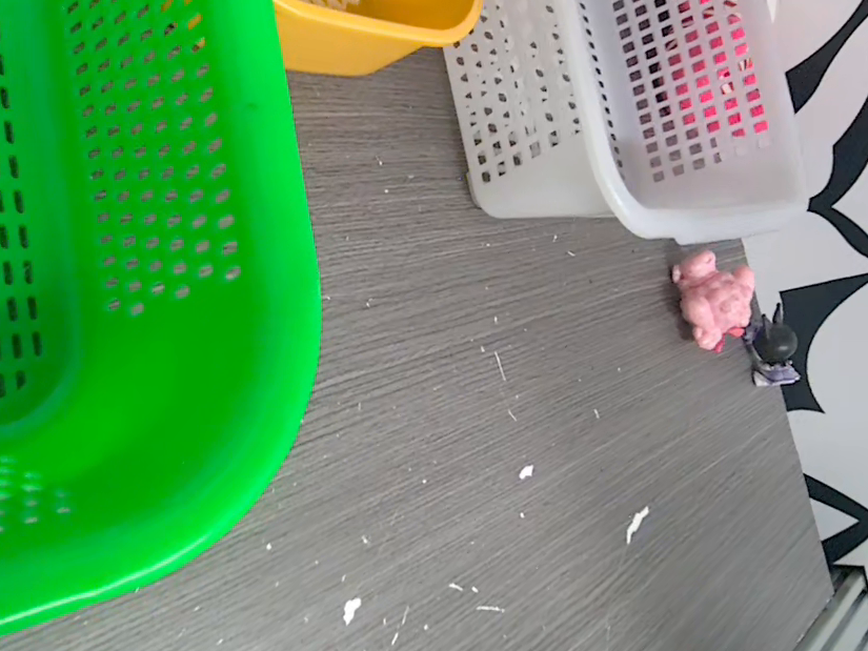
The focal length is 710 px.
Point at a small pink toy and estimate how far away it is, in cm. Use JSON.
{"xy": [715, 290], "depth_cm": 51.9}
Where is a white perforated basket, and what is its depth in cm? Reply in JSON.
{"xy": [618, 66], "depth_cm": 53.0}
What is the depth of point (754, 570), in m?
0.540
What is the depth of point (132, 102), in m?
0.228
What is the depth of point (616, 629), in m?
0.416
